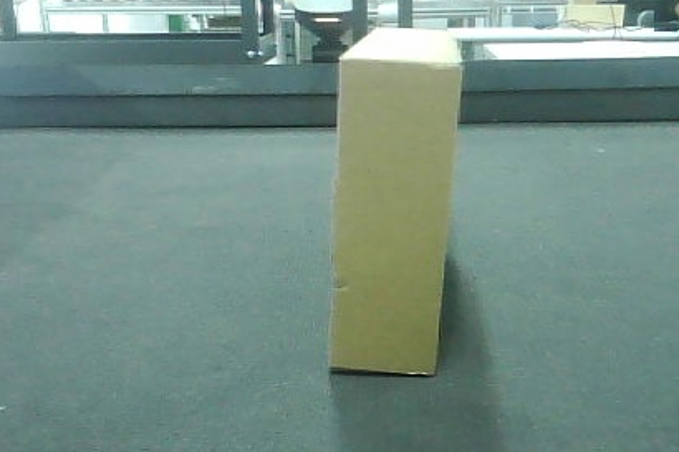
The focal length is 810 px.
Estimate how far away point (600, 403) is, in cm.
38.8
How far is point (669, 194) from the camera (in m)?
0.764
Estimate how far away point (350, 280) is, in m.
0.391
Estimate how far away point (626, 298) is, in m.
0.517
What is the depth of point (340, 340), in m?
0.404
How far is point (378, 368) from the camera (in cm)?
40.7
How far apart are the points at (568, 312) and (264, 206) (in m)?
0.363
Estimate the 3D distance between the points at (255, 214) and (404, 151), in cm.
39.3
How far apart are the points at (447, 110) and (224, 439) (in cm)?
17.7
